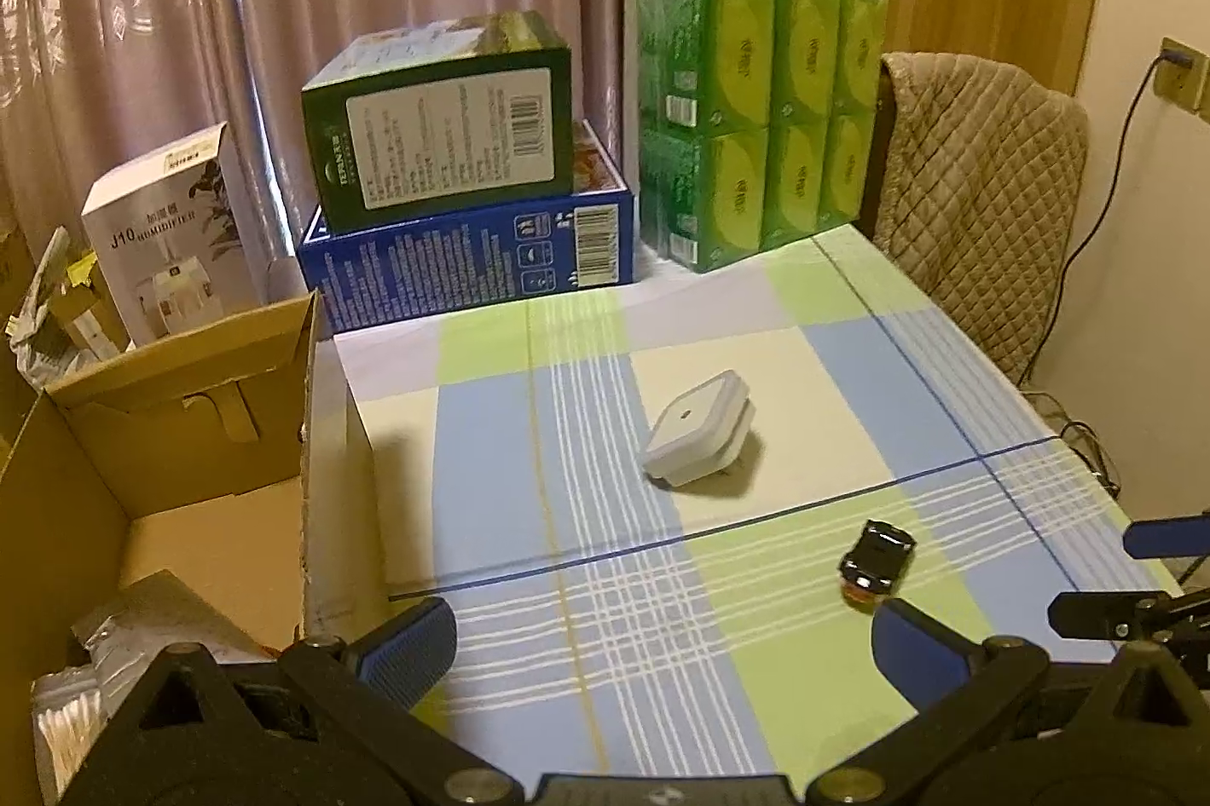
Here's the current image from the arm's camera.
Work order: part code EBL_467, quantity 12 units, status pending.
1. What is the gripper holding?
Nothing
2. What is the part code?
EBL_467
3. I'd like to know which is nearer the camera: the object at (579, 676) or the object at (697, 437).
Closer: the object at (579, 676)
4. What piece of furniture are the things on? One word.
Table
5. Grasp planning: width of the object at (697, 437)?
The object at (697, 437): about 7.3 cm.
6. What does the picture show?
An open gripper faces a white rounded object and a small black toy car on a checked cloth, with an open cardboard box to the left and packaged boxes behind.
